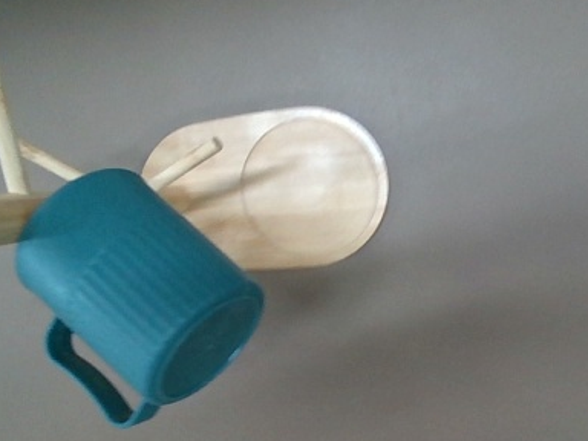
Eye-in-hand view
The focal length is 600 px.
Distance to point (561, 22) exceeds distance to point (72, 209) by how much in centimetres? Close to 20 centimetres.
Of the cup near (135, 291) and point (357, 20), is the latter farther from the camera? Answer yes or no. yes
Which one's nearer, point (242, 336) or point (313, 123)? Point (242, 336), by the look of it.
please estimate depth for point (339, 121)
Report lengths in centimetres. 51 centimetres or so.
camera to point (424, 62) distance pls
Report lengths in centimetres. Its depth is about 50 centimetres.
